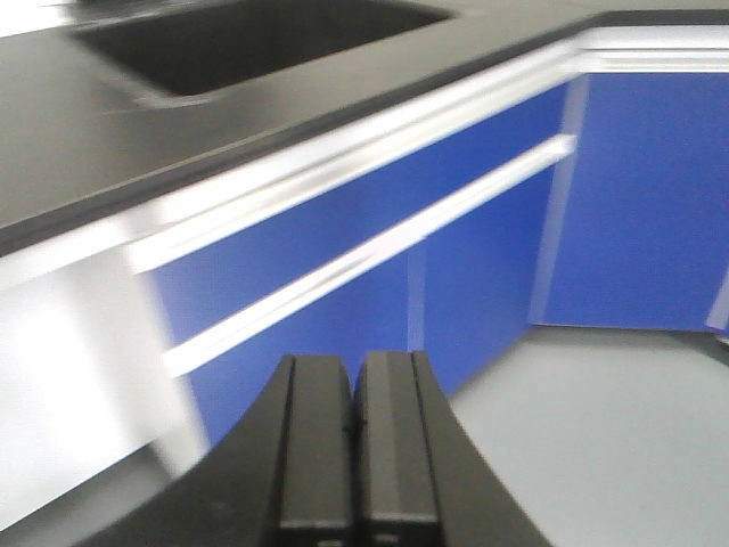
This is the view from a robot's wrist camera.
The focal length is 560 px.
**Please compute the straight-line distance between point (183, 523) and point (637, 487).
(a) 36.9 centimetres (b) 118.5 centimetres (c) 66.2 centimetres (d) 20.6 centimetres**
b

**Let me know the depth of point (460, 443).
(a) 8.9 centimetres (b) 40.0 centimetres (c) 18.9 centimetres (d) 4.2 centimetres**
a

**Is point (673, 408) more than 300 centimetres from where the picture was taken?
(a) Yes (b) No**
b

